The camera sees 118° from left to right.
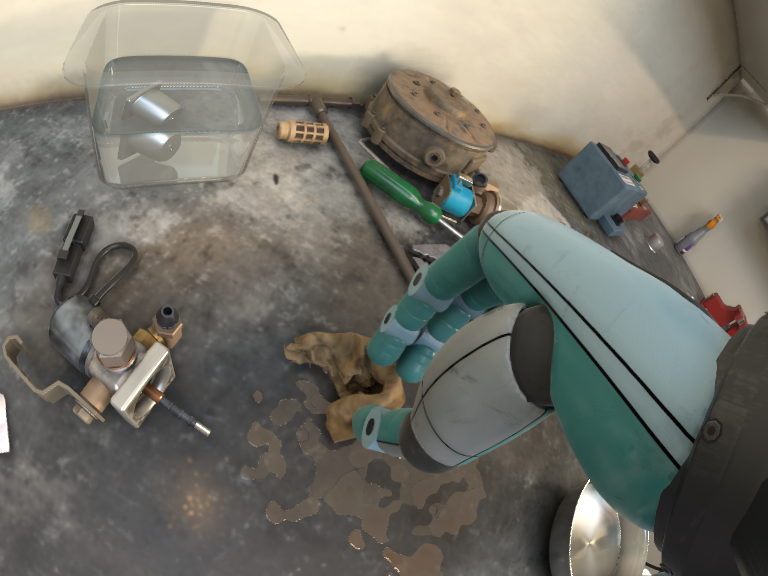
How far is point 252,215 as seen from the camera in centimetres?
29.7

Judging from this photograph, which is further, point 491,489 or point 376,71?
point 376,71

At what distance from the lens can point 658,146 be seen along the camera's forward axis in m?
1.006

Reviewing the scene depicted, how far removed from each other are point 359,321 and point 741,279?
4.757 ft

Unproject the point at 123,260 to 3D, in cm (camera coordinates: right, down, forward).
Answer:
(-18.7, -2.0, 22.2)

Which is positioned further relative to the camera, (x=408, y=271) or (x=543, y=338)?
(x=408, y=271)

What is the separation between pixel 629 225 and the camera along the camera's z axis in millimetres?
829

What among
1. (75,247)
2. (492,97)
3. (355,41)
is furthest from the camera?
(492,97)

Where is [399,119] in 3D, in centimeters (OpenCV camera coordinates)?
(1.7, -18.4, 37.7)

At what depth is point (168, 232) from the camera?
0.824 feet

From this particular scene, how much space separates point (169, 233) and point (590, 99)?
804 mm

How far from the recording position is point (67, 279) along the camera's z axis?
0.188 meters

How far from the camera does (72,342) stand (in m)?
0.152

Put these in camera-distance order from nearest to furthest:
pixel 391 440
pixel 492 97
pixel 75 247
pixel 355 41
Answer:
pixel 391 440 → pixel 75 247 → pixel 355 41 → pixel 492 97

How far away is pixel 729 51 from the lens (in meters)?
0.577

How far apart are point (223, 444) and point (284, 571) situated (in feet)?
0.288

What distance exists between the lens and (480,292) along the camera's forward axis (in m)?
0.181

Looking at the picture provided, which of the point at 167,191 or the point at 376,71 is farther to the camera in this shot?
the point at 376,71

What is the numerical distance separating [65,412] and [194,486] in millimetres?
92

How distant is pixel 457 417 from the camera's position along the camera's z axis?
9.5 centimetres

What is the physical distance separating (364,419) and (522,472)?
20.5cm

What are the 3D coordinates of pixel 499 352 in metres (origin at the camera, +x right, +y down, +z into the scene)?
(0.028, 0.015, 0.085)

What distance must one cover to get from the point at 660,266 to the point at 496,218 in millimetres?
993
